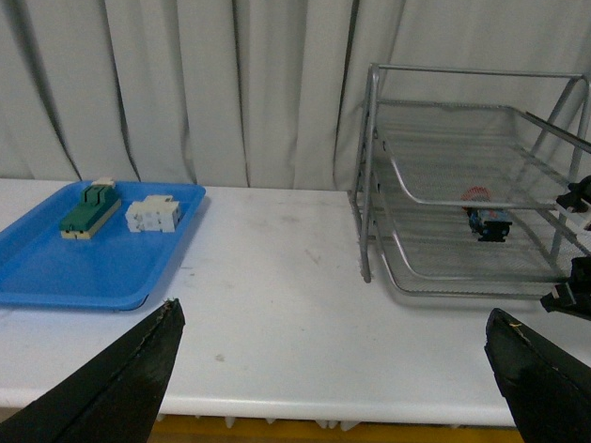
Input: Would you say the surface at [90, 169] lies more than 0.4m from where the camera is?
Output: Yes.
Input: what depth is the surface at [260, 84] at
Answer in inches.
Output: I'd estimate 24.7in.
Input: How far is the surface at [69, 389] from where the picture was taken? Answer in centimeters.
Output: About 6.7cm from the camera.
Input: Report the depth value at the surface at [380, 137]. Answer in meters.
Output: Depth: 0.483m.
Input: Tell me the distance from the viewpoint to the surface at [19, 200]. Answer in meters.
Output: Estimated at 0.691m.
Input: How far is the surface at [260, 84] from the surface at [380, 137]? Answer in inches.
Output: The distance is about 9.9in.
